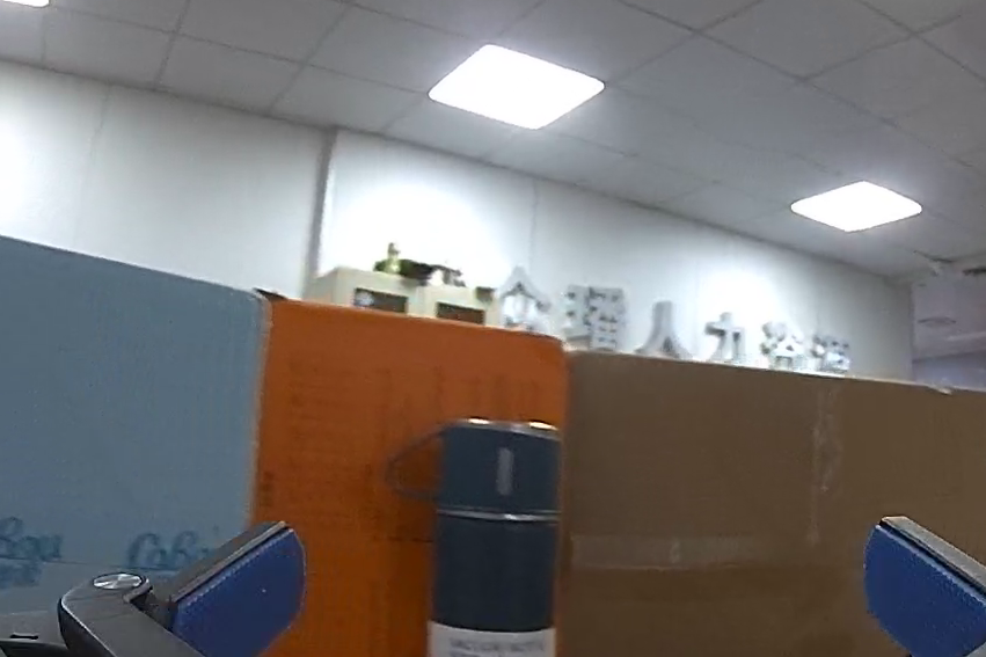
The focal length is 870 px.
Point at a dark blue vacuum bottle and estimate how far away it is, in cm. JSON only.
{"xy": [498, 494], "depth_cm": 42.2}
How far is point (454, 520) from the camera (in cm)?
42.3
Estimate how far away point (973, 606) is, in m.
0.101
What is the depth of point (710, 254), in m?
5.429
